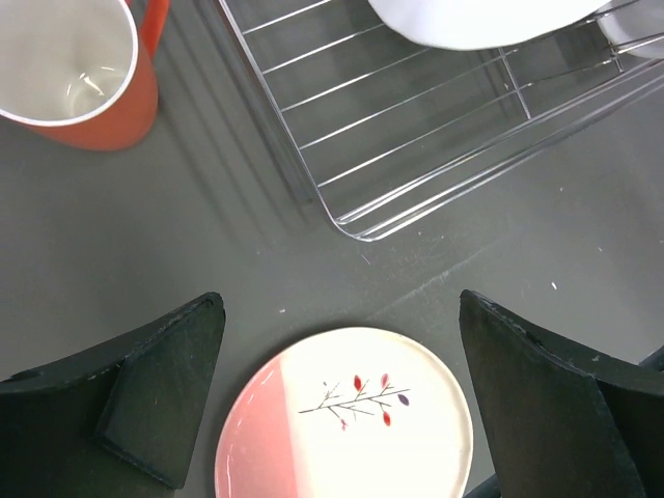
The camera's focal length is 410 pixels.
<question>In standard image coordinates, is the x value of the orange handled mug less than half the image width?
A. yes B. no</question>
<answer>A</answer>
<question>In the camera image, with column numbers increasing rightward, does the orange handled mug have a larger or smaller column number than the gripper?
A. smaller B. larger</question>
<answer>A</answer>
